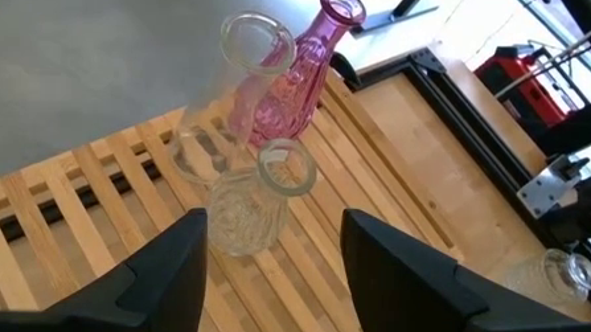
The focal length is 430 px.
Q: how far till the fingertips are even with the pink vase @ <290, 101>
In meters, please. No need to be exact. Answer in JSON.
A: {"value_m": 0.26}
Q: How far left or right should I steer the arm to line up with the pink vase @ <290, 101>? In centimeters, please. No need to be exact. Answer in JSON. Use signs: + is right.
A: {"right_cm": 4}
